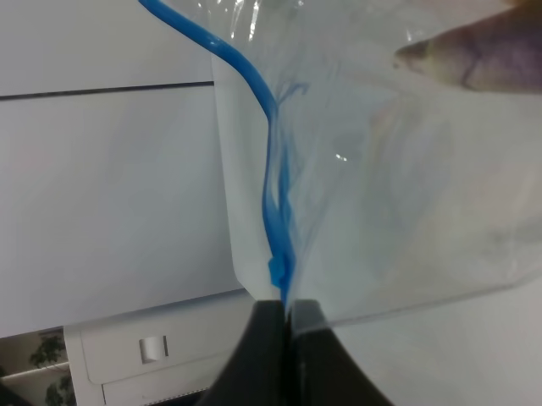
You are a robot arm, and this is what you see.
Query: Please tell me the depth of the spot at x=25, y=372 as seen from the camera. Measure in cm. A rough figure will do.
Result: 279 centimeters
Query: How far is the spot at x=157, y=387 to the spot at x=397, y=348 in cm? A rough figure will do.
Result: 121 centimeters
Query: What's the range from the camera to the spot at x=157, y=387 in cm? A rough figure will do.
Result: 148 centimeters
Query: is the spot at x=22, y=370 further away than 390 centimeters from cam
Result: No
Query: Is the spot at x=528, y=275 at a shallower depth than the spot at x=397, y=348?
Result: Yes
